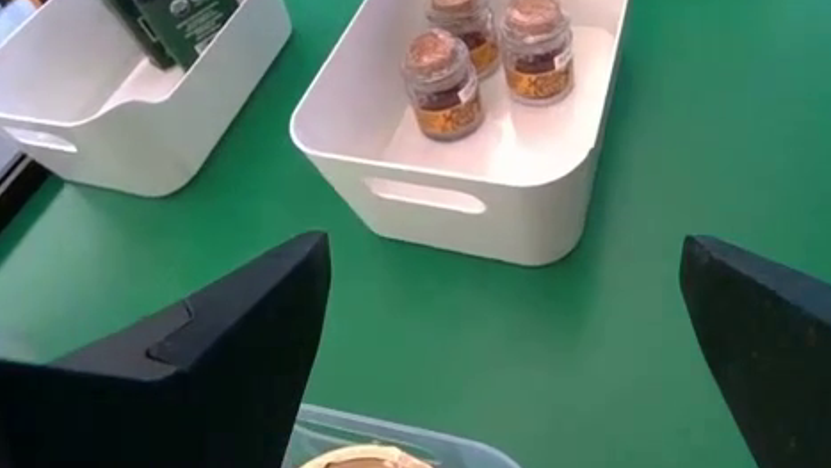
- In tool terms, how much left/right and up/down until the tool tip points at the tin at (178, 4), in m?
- Left: 0.190 metres and up: 0.022 metres.
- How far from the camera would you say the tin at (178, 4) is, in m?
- 0.394 metres.
